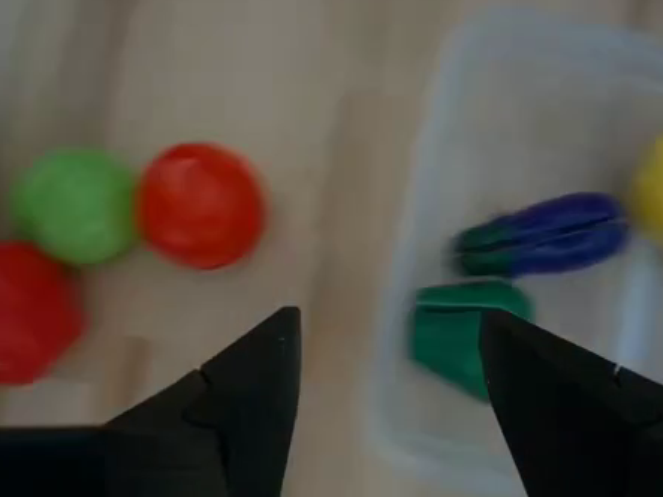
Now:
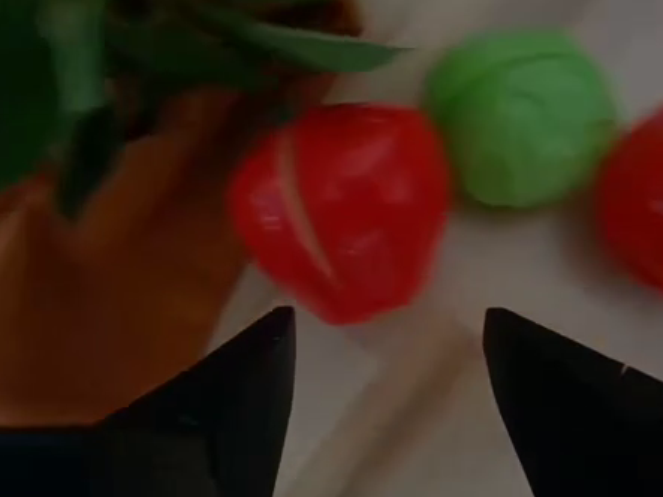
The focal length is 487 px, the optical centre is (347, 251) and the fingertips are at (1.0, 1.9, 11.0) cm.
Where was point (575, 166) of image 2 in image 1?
[119, 225]
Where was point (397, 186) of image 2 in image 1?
[8, 293]
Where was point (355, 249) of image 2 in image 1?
[1, 342]
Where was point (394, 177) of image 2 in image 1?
[3, 289]
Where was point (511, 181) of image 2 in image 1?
[87, 251]
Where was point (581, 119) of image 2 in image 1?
[104, 198]
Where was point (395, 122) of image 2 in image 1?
out of view
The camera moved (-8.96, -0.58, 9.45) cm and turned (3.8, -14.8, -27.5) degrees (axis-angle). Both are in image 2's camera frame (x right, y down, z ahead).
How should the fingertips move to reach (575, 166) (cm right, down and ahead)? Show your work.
In image 1: (119, 225)
Lens distortion: small
Corrected for the turn = (119, 225) rotated by (-3.8, 14.8, 27.5) degrees = (282, 191)
Shift in x = 282 − 575 = -293 px
Pixels from centre = 282 − 347 = -65 px
Depth = (focal length × move right − pixels from centre × move ahead) / shift = (487 × (-8.96) − (-65) × 9.45) / (-293) = (-4363.52 − (-614.25)) / (-293) = -3749.27 / (-293) = 12.8 cm
Right of the camera = (x − centre x) × depth / focal length = (575 − 347) × 12.8 / 487 = 6.0 cm
Down from the camera = (y − centre y) × depth / focal length = (166 − 251) × 12.8 / 487 = -2.2 cm
Offset = (right, down, depth) − fingertips = (6.0, -2.2, 12.8) − (1.0, 1.9, 11.0) = (5.0, -4.1, 1.8) cm
Between the fingers? no
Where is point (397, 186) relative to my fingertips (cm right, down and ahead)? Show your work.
In image 1: (8, 293)
Lens distortion: small
Corrected for the turn = (8, 293) rotated by (-3.8, 14.8, 27.5) degrees = (175, 203)
Shift in x = 175 − 397 = -222 px
Pixels from centre = 175 − 347 = -172 px
Depth = (focal length × move right − pixels from centre × move ahead) / shift = (487 × (-8.96) − (-172) × 9.45) / (-222) = (-4363.52 − (-1625.4)) / (-222) = -2738.12 / (-222) = 12.3 cm
Right of the camera = (x − centre x) × depth / focal length = (397 − 347) × 12.3 / 487 = 1.3 cm
Down from the camera = (y − centre y) × depth / focal length = (186 − 251) × 12.3 / 487 = -1.6 cm
Offset = (right, down, depth) − fingertips = (1.3, -1.6, 12.3) − (1.0, 1.9, 11.0) = (0.3, -3.5, 1.3) cm
Between the fingers? no
